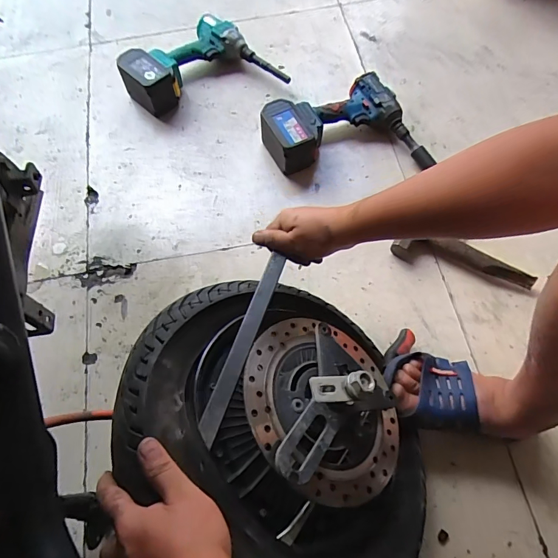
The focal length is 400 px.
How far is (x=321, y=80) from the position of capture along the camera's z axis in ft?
2.71

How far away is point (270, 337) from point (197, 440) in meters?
0.13

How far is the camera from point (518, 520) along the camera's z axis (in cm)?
52.3

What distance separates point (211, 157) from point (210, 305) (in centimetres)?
41.9

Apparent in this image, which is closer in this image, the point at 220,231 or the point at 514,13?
the point at 220,231

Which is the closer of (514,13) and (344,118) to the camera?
(344,118)

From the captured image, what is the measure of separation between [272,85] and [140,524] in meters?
0.78

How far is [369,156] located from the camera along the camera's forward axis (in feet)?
2.47

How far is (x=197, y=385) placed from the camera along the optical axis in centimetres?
41.4

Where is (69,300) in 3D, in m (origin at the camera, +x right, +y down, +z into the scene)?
(-0.351, 0.036, 0.658)

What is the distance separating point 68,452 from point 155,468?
346mm

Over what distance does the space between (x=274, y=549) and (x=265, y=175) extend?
0.60m

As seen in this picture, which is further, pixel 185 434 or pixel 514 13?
pixel 514 13

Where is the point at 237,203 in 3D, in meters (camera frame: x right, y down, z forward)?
(-0.076, -0.139, 0.726)

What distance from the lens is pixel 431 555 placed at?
0.51 metres

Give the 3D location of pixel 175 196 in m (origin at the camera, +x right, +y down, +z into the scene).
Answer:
(-0.192, -0.155, 0.736)

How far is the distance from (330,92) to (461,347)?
1.848 feet

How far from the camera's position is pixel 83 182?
750mm

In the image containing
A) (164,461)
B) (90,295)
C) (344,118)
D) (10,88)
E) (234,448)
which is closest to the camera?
(164,461)

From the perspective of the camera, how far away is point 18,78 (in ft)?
2.83

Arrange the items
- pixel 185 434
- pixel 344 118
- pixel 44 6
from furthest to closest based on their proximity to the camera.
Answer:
pixel 44 6
pixel 344 118
pixel 185 434

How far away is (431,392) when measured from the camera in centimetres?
51.1

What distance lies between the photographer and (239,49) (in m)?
0.82
